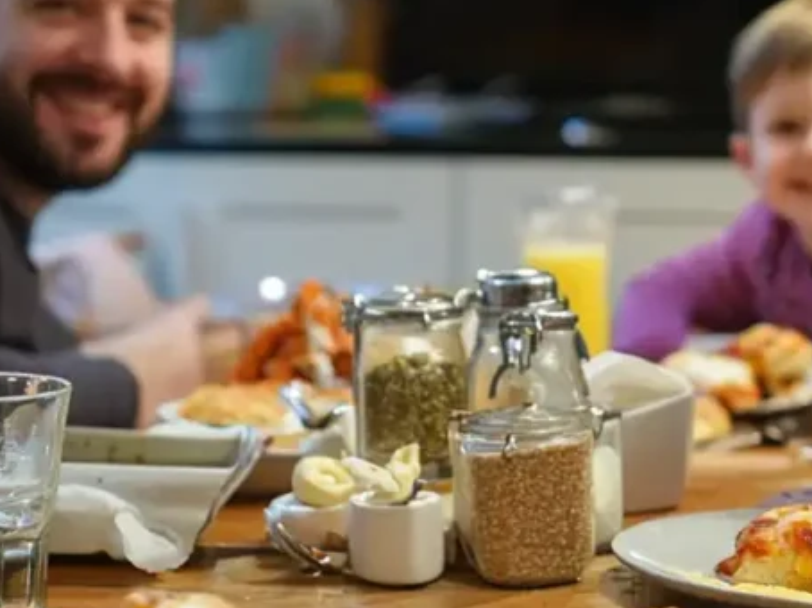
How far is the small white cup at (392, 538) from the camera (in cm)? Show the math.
Edges: (346, 536), (446, 536)
True size across the view ≈ 6.3 cm
Apparent size = 446 − 346 = 100 px
Focal length ≈ 2200 px
Depth = focal length × true size ÷ apparent size = 2200 × 6.3 ÷ 100 = 138.6 cm
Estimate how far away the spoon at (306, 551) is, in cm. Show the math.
Edges: (269, 538), (348, 566)
True size across the view ≈ 5.4 cm
Apparent size = √((348 − 269)² + (566 − 538)²) = 84 px
Depth = focal length × true size ÷ apparent size = 2200 × 5.4 ÷ 84 = 141.4 cm
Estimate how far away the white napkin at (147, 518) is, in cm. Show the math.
Edges: (49, 521), (208, 521)
True size across the view ≈ 10.4 cm
Apparent size = 208 − 49 = 159 px
Depth = focal length × true size ÷ apparent size = 2200 × 10.4 ÷ 159 = 143.9 cm
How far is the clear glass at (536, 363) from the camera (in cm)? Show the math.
Edges: (468, 386), (588, 386)
True size across the view ≈ 8.3 cm
Apparent size = 588 − 468 = 120 px
Depth = focal length × true size ÷ apparent size = 2200 × 8.3 ÷ 120 = 152.2 cm
